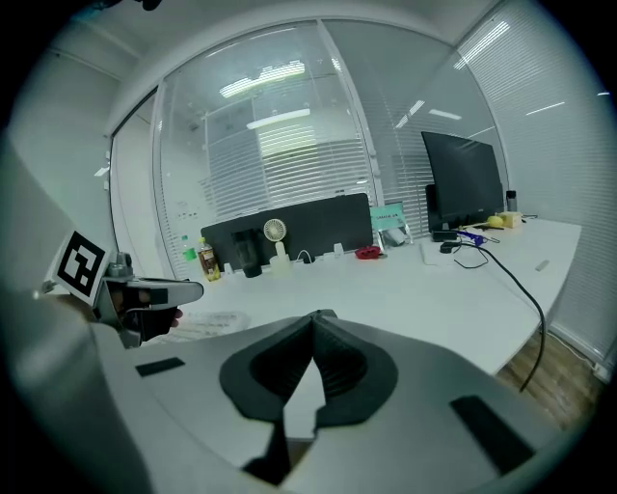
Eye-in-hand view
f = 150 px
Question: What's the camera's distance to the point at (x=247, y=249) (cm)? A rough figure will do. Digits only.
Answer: 55

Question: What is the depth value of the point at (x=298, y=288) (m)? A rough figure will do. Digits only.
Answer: 0.42

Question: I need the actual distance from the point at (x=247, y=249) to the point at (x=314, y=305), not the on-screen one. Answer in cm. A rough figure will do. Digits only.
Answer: 37

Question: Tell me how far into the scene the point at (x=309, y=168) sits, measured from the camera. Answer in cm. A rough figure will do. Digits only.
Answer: 62

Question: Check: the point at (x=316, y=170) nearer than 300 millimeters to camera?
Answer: No

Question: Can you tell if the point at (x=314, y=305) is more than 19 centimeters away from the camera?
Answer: Yes

